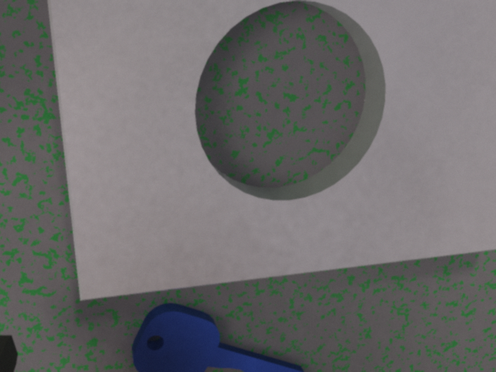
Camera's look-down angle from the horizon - 64°
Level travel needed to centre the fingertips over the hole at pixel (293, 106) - 43 millimeters
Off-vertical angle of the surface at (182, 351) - 90°
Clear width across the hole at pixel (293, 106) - 40 millimeters
